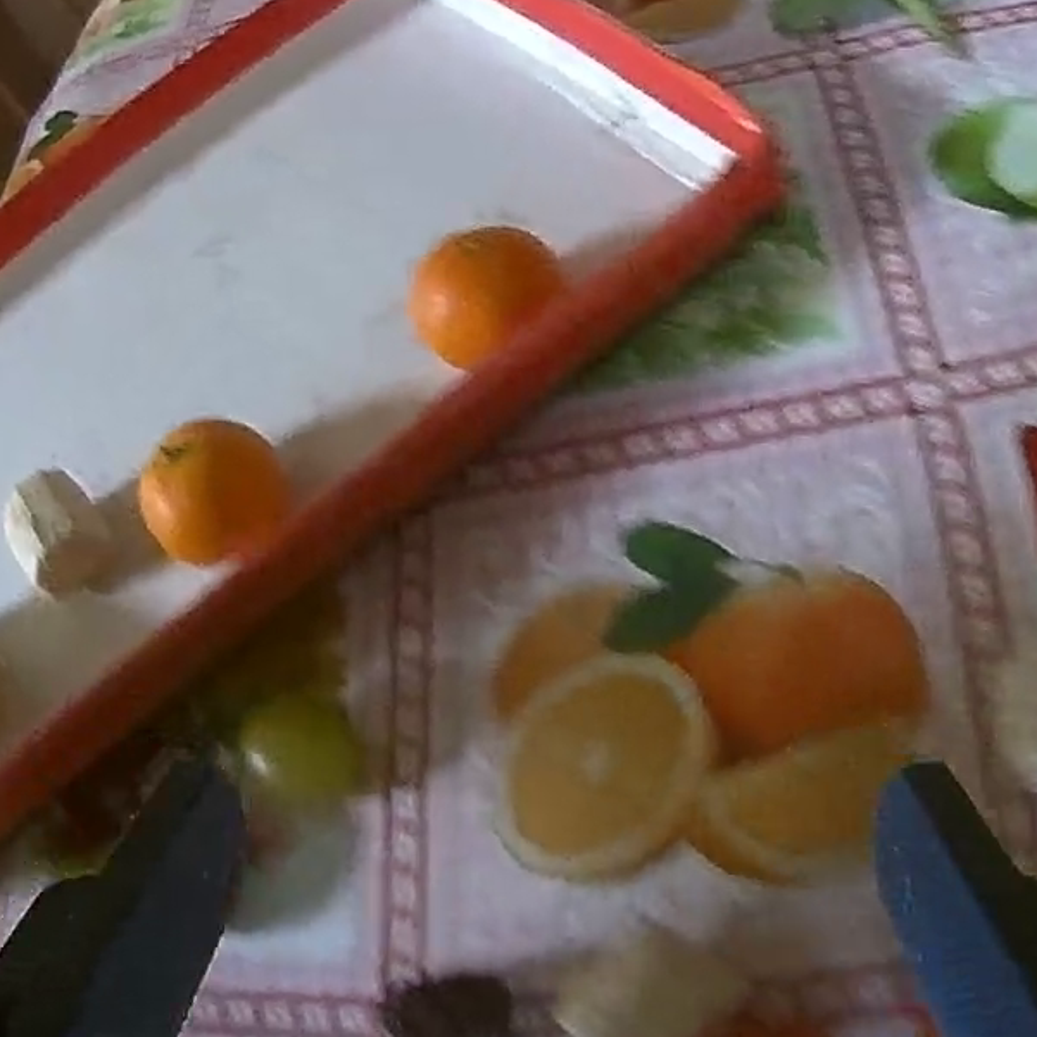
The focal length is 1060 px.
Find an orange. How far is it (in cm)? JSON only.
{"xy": [214, 487], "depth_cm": 23.0}
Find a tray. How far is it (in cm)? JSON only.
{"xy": [214, 252], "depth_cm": 31.4}
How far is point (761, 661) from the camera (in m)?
0.20
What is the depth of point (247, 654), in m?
0.24
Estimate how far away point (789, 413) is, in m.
0.23
